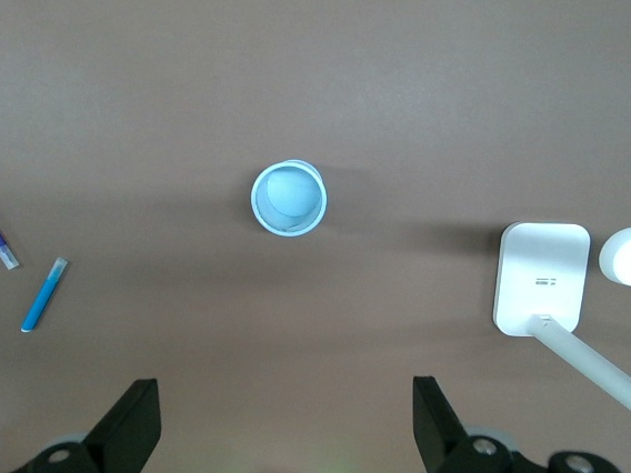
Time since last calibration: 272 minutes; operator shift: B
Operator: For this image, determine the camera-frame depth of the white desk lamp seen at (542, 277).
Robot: Around 60.0 cm.
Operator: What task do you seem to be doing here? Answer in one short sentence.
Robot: I seem to be getting ready to tidy the tabletop, perhaps by putting the pens in the cup.
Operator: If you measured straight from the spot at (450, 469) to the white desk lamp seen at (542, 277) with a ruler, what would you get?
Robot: Best guess: 57.9 cm.
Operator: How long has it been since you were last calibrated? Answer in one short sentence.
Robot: It has been 272 minutes since my last calibration.
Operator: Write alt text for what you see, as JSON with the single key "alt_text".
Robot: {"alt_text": "A light blue cup, pens and a white lamp on a plain tabletop, with two black gripper fingers at the bottom edge"}
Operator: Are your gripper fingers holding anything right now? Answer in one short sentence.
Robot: No, my gripper fingers are open and empty.
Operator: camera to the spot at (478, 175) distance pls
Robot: Maybe 59.1 cm.
